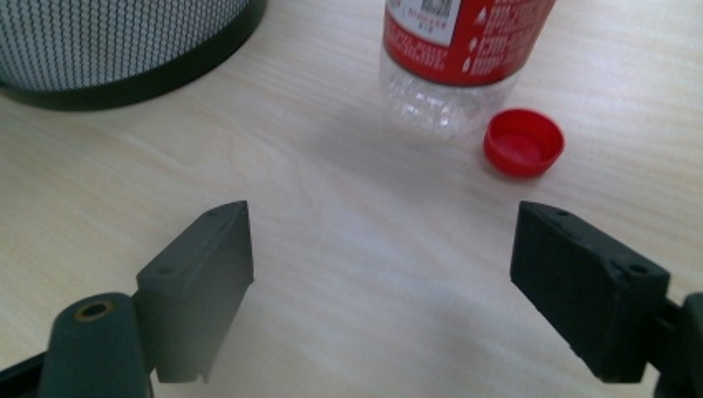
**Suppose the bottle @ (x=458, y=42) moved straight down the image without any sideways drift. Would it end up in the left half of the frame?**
no

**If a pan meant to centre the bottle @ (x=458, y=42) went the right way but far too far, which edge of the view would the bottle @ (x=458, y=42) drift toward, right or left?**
left

